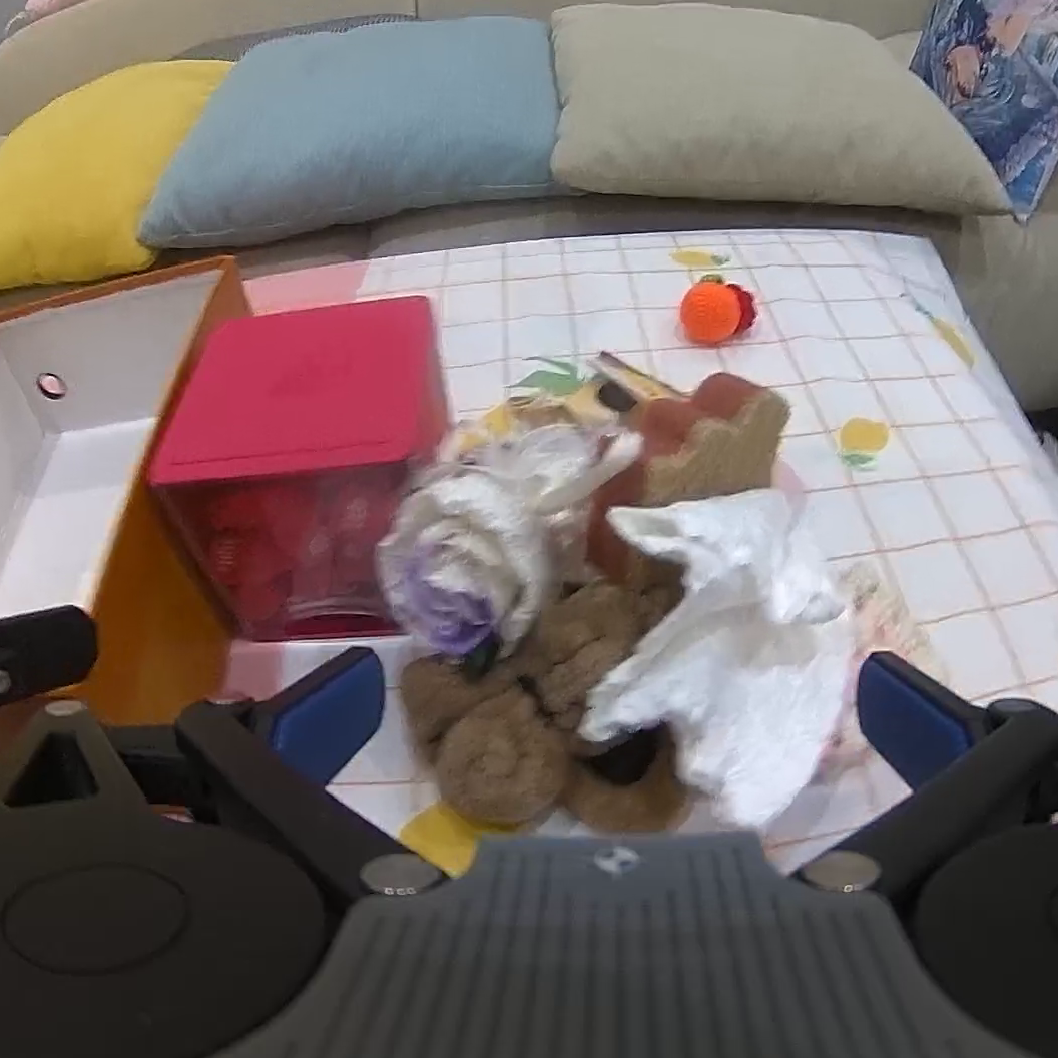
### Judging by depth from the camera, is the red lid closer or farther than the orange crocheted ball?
closer

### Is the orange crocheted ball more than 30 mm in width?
yes

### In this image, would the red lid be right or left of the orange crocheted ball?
left

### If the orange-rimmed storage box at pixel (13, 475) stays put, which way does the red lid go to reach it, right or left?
left

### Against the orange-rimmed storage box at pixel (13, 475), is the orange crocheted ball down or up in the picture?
up

